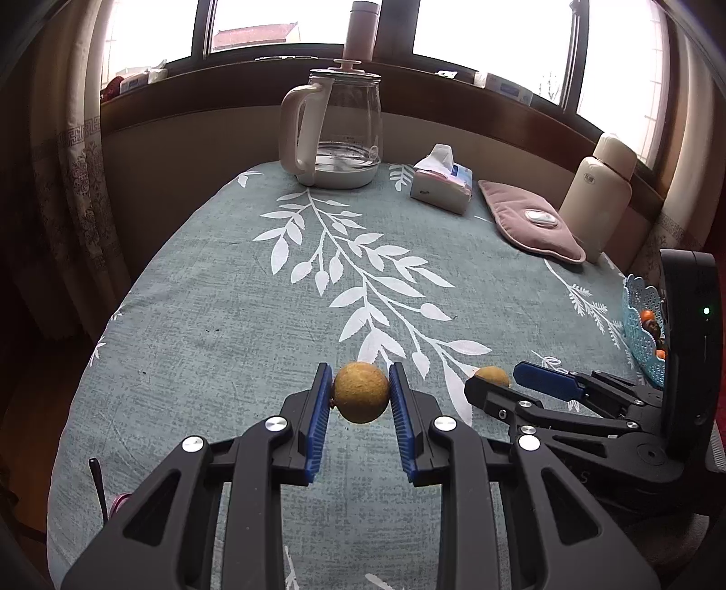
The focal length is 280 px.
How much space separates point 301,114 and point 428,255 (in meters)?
0.28

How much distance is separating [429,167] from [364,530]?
0.45 meters

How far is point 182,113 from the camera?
47.2cm

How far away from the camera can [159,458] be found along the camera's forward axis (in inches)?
4.47

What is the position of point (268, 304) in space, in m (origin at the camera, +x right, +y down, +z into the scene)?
(-0.074, 0.004, 0.220)

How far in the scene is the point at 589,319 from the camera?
0.885 ft

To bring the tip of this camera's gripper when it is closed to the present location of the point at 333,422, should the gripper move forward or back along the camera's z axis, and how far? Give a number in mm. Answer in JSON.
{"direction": "forward", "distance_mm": 29}

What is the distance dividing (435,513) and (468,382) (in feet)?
0.30

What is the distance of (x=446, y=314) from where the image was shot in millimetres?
244

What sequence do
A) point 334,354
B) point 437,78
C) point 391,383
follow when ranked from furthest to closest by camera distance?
point 437,78 > point 334,354 > point 391,383

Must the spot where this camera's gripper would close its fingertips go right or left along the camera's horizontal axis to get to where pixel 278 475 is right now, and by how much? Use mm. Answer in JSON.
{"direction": "left", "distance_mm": 22}

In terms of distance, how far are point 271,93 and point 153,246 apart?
59.6cm

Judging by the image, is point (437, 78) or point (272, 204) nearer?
point (272, 204)

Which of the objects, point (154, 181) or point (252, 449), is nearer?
point (252, 449)

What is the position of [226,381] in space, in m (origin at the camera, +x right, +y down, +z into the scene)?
(-0.089, 0.054, 0.167)

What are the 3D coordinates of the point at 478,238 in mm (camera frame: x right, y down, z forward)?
(158, -81, 342)

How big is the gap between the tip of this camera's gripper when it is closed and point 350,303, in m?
0.11

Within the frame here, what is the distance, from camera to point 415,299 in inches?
9.95

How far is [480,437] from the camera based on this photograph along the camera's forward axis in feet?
0.23

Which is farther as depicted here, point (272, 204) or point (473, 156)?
point (473, 156)

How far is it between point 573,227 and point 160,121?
974mm

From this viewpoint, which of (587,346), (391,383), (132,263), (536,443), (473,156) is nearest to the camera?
(536,443)

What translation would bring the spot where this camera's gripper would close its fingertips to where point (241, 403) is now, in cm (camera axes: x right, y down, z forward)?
(-7.5, 3.1, 2.7)

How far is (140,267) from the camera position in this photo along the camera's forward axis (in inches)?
29.79

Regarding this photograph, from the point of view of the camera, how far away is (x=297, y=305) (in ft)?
0.74

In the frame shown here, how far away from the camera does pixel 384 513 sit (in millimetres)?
122

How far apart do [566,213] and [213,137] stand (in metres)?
0.79
